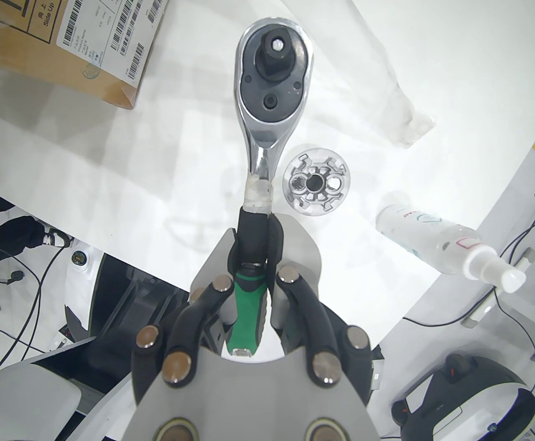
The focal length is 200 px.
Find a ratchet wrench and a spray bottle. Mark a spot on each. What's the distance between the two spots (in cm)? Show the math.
Ratchet wrench: at (273, 89), depth ≈ 8.9 cm
Spray bottle: at (434, 243), depth ≈ 15.3 cm
Difference across the image ≈ 15.2 cm
Depth difference = 15.3 - 8.9 = 6.4 cm
Straight-line distance = √(difference across the image² + depth difference²) = √(15.2² + 6.4²) = 16.5 cm
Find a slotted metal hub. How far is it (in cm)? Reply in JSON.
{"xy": [317, 186], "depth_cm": 17.9}
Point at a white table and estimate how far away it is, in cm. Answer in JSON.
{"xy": [124, 166], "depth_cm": 24.4}
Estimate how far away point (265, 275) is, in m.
0.114
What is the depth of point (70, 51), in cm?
12.4
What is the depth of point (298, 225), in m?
0.114
